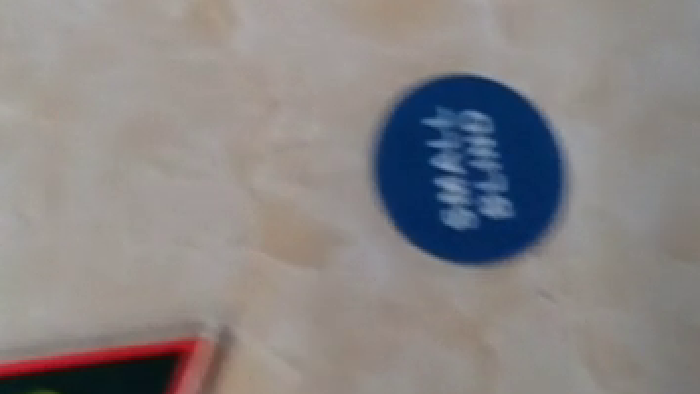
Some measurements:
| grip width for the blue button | 4.7 centimetres |
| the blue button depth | 24.5 centimetres |
